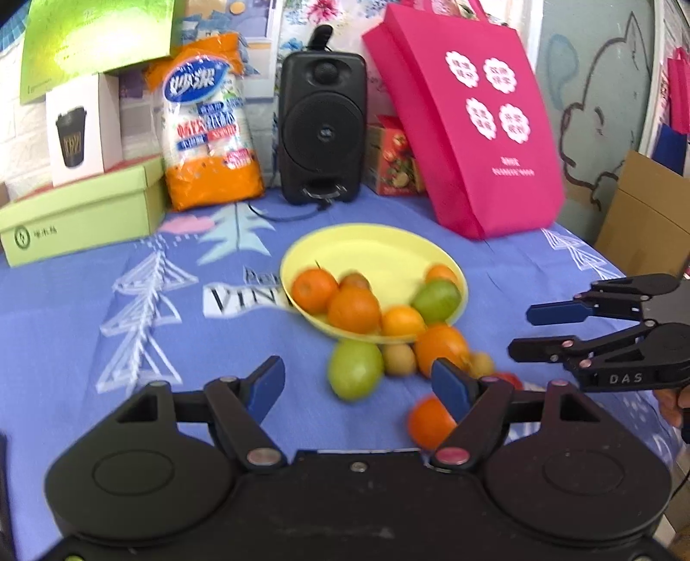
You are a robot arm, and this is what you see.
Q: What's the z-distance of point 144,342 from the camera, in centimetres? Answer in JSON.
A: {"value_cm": 21.9}
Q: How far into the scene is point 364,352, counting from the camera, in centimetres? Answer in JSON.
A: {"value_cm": 21.4}
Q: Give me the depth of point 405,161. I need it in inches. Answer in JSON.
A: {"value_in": 18.9}
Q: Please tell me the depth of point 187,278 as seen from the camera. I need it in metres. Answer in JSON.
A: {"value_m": 0.295}
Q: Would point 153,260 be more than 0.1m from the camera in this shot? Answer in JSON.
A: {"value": true}
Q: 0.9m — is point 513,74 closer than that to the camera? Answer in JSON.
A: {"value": true}
